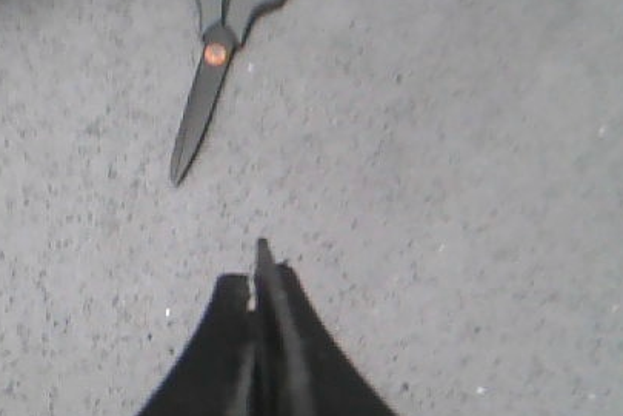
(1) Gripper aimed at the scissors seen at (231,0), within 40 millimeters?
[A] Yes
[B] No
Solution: [A]
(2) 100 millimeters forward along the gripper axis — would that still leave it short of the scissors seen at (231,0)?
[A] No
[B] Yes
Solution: [B]
